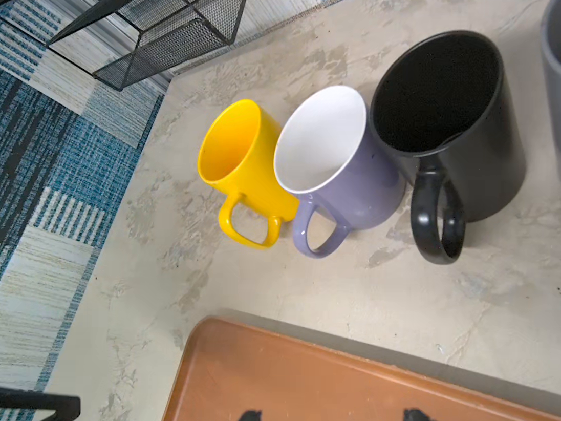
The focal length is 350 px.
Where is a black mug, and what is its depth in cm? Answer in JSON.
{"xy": [441, 120], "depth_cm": 27.4}
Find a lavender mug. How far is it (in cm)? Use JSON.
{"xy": [311, 148], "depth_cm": 31.2}
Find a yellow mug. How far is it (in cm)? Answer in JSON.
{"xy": [236, 171], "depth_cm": 29.2}
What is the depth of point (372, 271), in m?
0.30
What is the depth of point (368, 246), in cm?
31.0
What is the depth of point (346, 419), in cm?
26.2
